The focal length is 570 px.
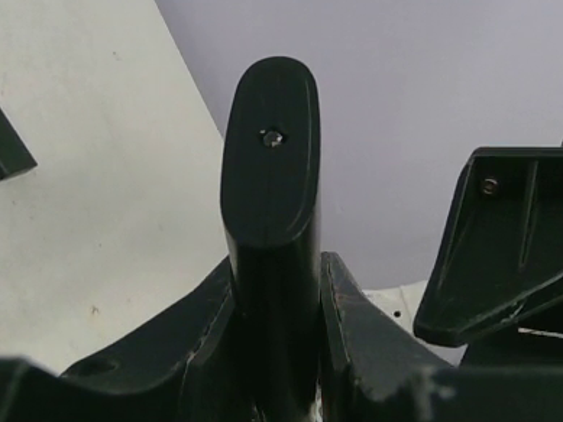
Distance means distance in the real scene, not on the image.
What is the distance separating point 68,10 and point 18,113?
0.180m

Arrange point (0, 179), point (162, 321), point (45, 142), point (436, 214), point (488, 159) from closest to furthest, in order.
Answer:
point (162, 321), point (488, 159), point (0, 179), point (45, 142), point (436, 214)

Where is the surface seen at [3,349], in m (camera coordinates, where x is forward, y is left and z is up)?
(0.366, 0.174, -0.087)

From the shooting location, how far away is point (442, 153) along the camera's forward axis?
2.632 ft

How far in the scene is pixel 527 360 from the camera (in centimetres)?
20.2

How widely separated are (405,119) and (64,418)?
80.3 centimetres

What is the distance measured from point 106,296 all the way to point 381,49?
511mm

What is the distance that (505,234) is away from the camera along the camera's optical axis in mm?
183

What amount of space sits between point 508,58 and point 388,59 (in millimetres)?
162

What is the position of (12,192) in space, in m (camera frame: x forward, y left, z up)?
(0.421, 0.196, 0.013)

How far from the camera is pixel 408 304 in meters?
0.538

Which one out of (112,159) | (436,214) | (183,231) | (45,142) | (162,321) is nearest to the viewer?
(162,321)

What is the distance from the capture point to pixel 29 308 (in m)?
0.397

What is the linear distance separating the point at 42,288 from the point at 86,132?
17.7 cm

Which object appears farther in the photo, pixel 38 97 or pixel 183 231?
pixel 183 231

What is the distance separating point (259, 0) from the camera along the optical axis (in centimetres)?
79.8

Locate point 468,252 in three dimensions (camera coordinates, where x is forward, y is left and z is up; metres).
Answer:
(0.180, -0.060, -0.013)

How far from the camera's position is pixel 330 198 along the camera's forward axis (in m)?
0.852

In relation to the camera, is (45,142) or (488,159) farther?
(45,142)

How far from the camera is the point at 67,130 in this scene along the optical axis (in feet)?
1.677

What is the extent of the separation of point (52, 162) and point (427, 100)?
515 mm

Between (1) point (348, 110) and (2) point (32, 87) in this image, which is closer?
(2) point (32, 87)

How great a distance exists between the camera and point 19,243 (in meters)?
0.411
